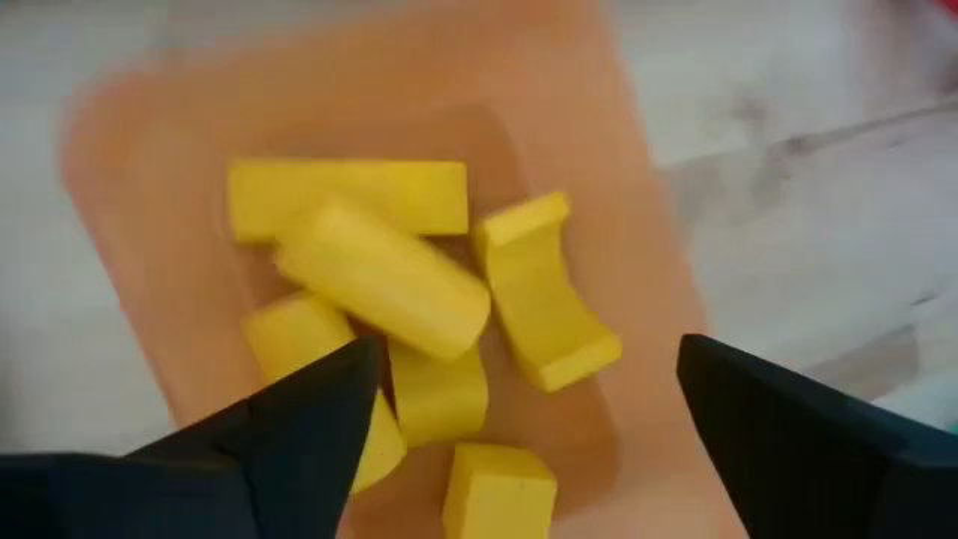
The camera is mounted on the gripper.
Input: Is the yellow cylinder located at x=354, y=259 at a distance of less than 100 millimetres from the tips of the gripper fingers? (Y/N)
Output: Y
